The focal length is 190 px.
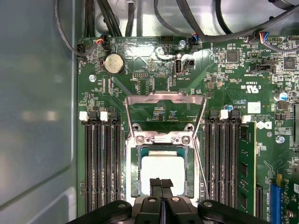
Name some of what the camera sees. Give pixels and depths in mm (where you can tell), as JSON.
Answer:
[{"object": "cpu cover", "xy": [166, 98]}, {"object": "socket", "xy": [140, 163], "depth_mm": 189}]

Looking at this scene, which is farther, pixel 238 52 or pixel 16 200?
pixel 238 52

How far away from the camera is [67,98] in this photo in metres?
0.181

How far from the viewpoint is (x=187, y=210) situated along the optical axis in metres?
0.100

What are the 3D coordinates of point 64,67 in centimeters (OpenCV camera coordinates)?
(-8.1, -4.5, 17.4)

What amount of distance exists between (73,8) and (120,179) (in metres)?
0.183

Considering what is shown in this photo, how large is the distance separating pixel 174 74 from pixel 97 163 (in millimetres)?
123

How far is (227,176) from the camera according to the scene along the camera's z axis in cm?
18.8

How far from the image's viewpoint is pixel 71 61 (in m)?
0.189

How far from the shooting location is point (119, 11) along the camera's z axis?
0.698 feet

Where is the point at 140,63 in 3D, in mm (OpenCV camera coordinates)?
(-9, -53, 194)

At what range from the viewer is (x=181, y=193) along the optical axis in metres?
0.181

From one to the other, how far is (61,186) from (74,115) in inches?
2.73

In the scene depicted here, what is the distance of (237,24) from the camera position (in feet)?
0.669

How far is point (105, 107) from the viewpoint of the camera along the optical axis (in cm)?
19.6

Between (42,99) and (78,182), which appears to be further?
(78,182)

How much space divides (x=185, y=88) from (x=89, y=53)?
108mm

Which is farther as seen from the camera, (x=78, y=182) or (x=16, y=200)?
(x=78, y=182)
